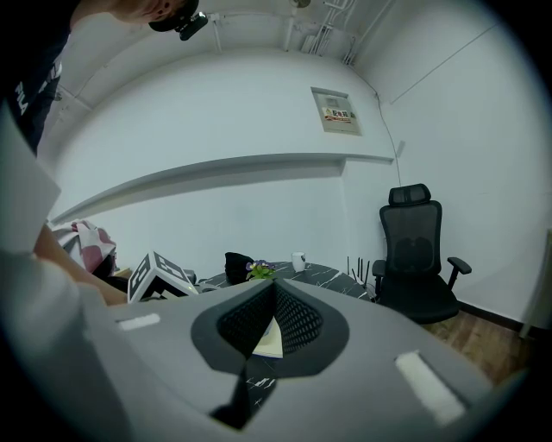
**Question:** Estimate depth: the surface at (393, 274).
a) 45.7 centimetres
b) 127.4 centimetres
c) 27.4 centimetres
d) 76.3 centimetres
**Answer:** d)

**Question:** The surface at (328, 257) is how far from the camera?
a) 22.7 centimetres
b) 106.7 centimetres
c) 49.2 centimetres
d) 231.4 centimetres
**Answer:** b)

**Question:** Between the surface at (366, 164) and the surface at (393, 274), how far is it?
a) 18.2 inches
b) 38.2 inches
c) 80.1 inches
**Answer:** b)

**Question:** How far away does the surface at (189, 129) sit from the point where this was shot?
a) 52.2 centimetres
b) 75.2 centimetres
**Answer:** b)

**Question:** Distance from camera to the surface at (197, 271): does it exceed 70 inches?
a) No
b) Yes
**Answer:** a)

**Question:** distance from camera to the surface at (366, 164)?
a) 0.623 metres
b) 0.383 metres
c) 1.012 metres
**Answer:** c)

